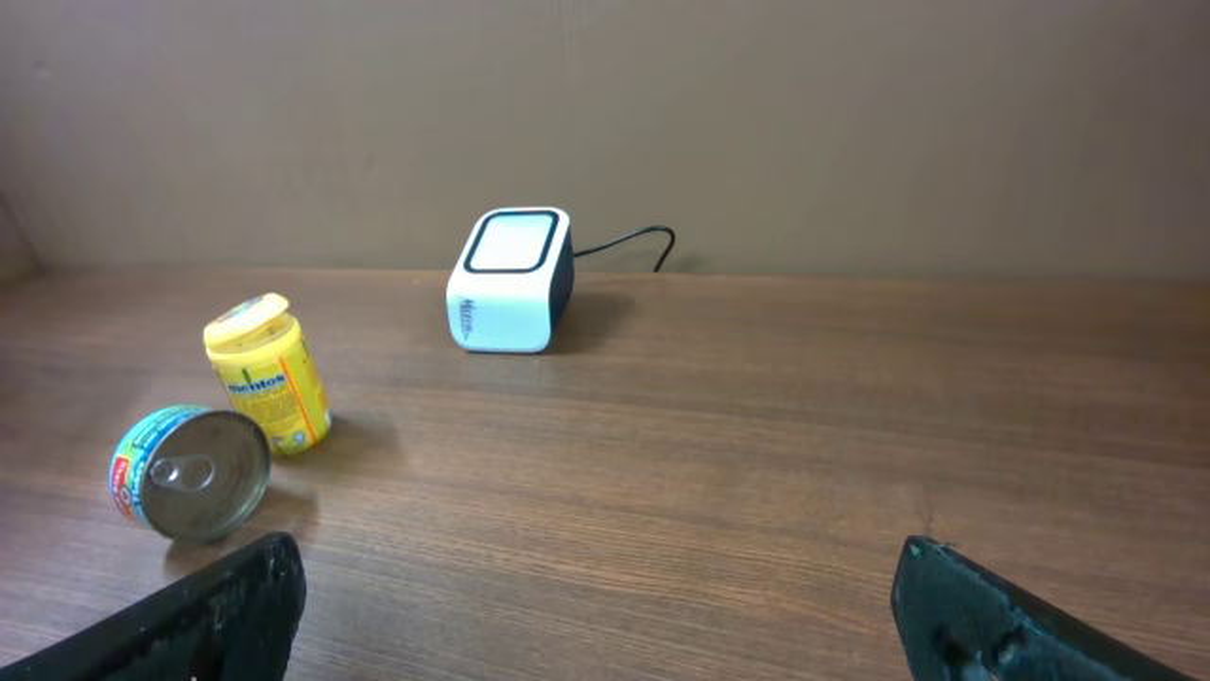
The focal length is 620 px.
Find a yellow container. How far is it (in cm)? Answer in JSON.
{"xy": [261, 360], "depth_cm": 38.5}
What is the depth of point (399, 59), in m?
0.612
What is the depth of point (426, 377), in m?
0.497
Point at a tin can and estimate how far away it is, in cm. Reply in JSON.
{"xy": [191, 454], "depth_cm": 33.4}
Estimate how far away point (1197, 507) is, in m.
0.309
